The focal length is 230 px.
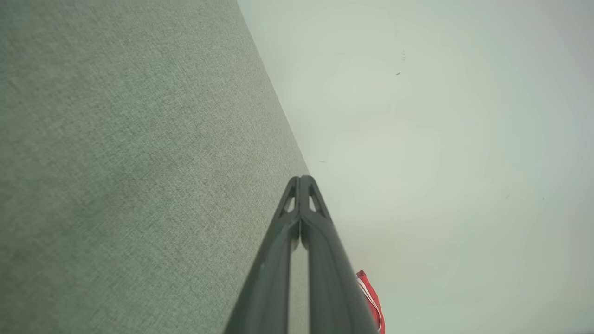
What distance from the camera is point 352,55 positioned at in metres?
0.43

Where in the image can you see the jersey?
[369,297]

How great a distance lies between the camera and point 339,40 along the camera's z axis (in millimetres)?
419

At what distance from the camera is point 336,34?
1.363 ft

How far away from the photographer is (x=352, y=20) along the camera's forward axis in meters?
0.40

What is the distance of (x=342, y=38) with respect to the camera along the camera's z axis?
0.42m

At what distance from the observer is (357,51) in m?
0.43

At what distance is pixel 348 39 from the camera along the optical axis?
0.42 metres
